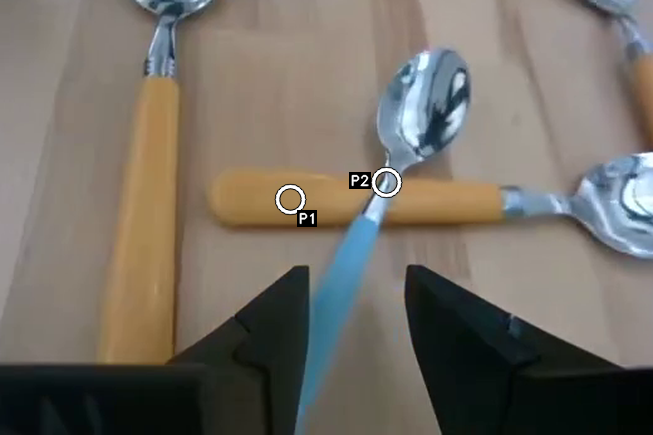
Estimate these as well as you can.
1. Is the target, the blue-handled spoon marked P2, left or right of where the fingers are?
Right.
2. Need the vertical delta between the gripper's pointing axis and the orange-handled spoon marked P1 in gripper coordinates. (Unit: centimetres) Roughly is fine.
1cm up.
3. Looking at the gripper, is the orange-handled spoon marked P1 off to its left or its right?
Left.
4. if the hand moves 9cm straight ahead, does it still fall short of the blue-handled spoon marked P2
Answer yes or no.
No.
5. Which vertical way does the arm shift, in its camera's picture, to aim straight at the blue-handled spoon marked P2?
Up.
